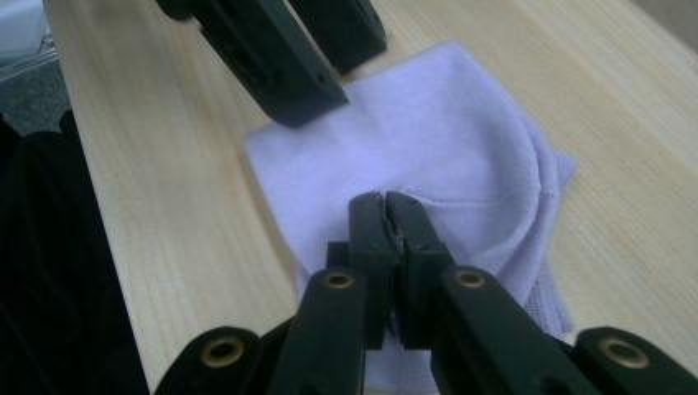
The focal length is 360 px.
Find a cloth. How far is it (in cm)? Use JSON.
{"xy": [432, 137], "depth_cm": 10.6}
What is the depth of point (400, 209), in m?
0.085
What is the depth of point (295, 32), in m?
0.097
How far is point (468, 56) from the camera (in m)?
0.118
